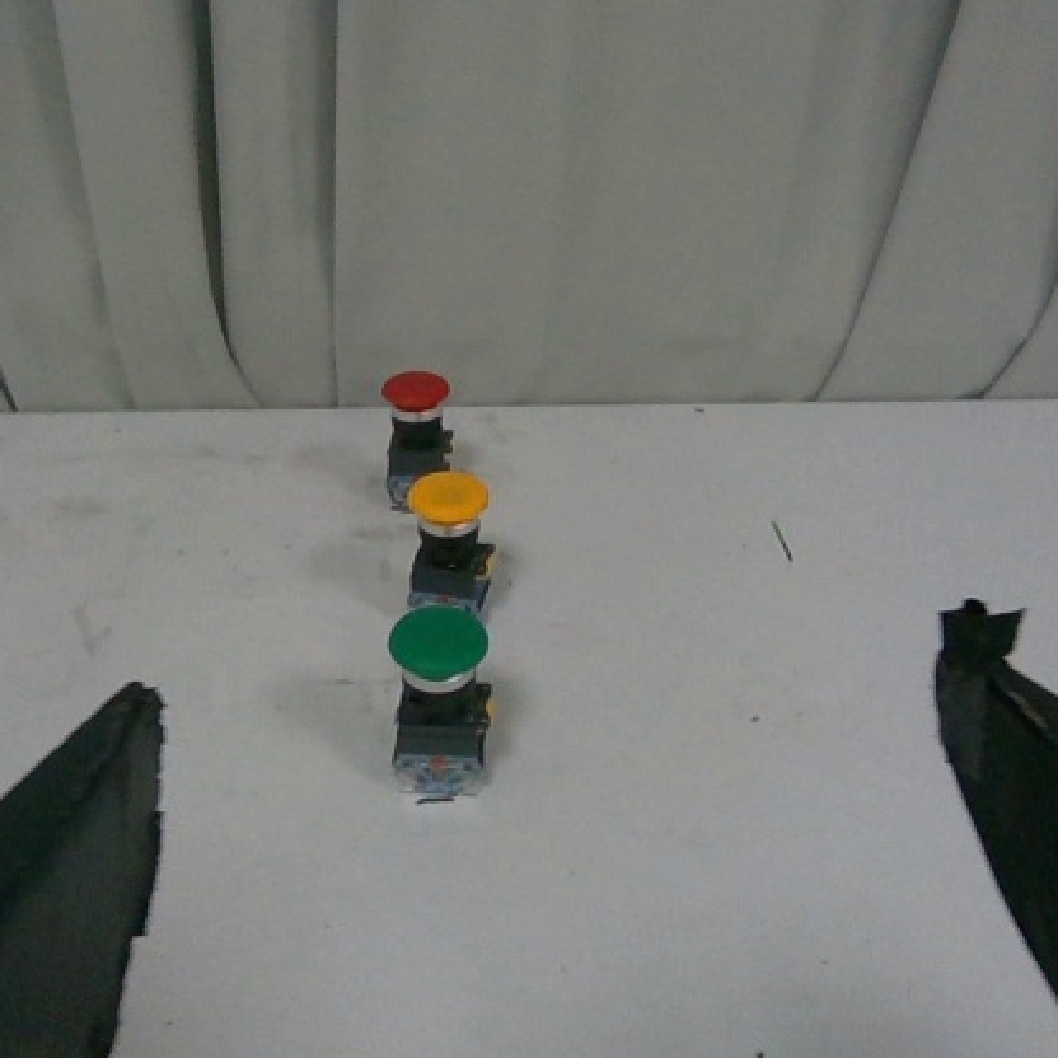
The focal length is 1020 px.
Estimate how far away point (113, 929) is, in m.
0.09
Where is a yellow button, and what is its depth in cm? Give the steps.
Location: (446, 497)
Edges: (408, 498), (487, 498)
Apparent span = 487 − 408 = 79 px
Actual span ≈ 3.6 cm
Distance = focal length × actual span ÷ apparent span = 1020 × 3.6 ÷ 79 = 46.5 cm
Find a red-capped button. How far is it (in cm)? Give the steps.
Location: (413, 390)
Edges: (382, 392), (448, 392)
Apparent span = 448 − 382 = 66 px
Actual span ≈ 3.7 cm
Distance = focal length × actual span ÷ apparent span = 1020 × 3.7 ÷ 66 = 57.2 cm
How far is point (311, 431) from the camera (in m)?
0.68
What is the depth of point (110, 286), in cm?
63.6
